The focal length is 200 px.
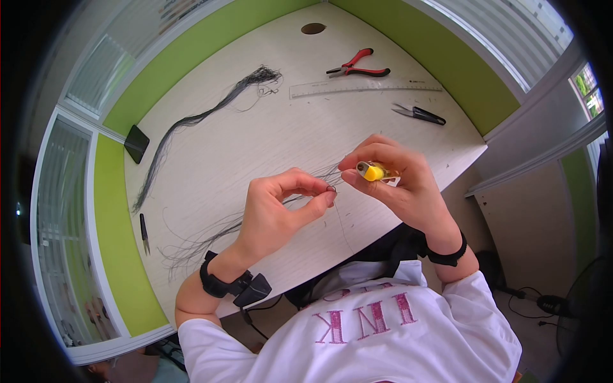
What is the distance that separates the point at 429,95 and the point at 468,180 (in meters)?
0.977

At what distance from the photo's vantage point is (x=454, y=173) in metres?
0.273

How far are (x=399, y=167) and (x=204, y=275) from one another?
0.259m

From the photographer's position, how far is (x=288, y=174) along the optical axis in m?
0.193

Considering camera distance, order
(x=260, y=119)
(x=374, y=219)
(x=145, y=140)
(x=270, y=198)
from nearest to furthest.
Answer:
(x=270, y=198), (x=374, y=219), (x=260, y=119), (x=145, y=140)

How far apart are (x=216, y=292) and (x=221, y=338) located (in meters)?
0.073

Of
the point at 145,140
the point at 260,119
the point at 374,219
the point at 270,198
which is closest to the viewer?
the point at 270,198

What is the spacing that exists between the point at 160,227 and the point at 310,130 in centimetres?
37.7

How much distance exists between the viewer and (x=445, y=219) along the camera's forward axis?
168mm

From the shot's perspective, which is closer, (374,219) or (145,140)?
(374,219)

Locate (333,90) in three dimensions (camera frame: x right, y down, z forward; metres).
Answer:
(0.033, -0.178, 0.324)

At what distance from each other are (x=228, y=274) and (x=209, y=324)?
0.110 metres

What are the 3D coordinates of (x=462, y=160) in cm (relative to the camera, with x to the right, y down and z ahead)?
(26.1, -4.9, 27.4)

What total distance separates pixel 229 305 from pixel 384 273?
0.309m

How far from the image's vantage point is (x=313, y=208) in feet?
0.596

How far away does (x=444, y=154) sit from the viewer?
279 millimetres

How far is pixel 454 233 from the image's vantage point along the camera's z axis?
18.2 centimetres

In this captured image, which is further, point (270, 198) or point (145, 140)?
point (145, 140)

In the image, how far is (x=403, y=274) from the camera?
1.219 ft

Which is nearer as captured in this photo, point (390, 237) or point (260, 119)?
point (260, 119)

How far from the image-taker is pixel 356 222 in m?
0.282

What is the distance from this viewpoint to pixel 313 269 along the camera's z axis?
277mm

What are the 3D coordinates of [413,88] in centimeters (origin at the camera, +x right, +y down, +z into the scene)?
(18.7, -19.0, 30.6)
